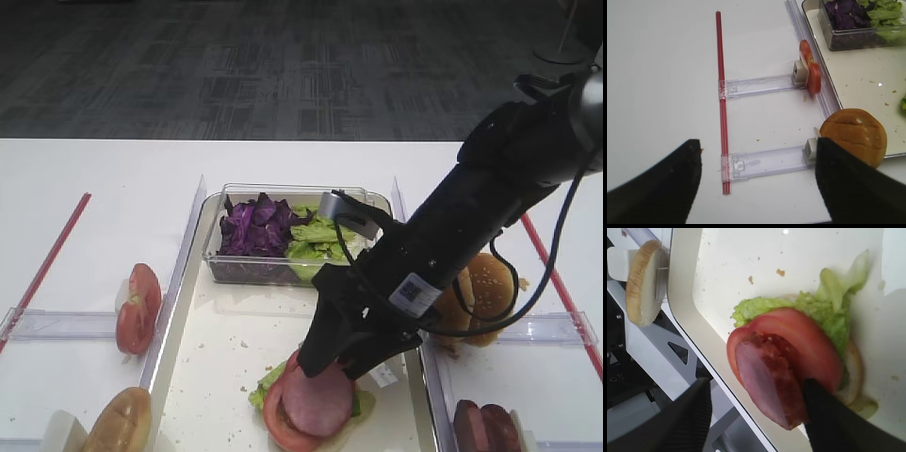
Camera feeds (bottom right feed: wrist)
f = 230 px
Query: Does the hand have to go higher or lower in its camera image to point at the tomato slice near (812, 345)?
Result: Up
Query: Is the tomato slice near (812, 345) right of the gripper or left of it?
Result: Right
